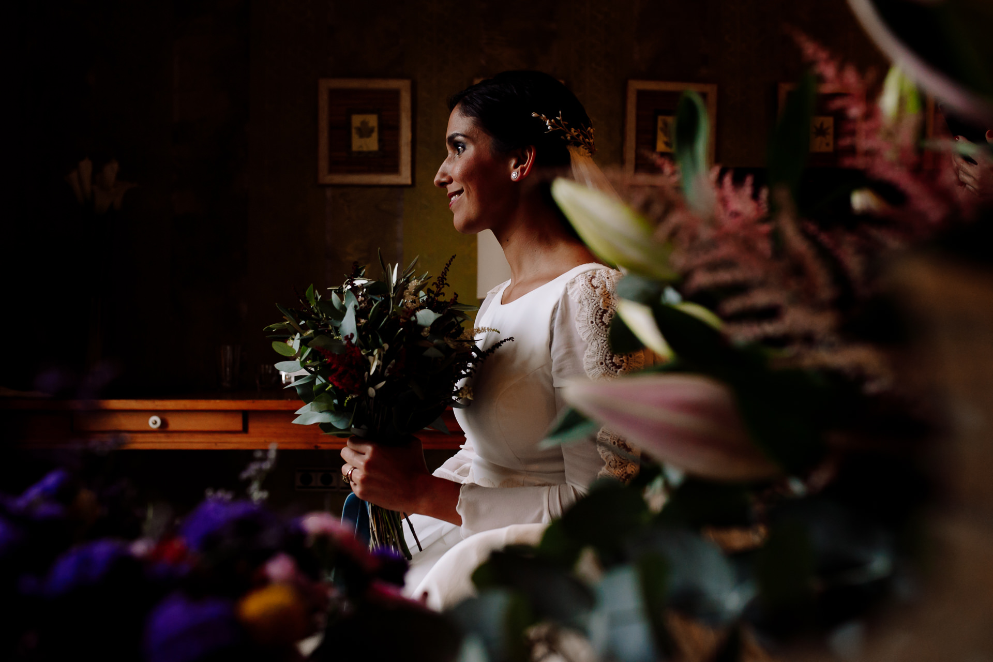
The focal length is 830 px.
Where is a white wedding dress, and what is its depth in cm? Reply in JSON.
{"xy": [517, 430], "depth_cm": 120.7}
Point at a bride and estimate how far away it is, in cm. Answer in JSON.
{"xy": [521, 369], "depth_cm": 122.5}
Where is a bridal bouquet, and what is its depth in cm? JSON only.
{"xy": [379, 363], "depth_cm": 109.1}
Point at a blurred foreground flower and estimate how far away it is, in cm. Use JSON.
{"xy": [677, 422], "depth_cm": 43.7}
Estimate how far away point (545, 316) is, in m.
1.234
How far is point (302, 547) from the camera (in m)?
0.514
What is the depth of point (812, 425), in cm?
44.1
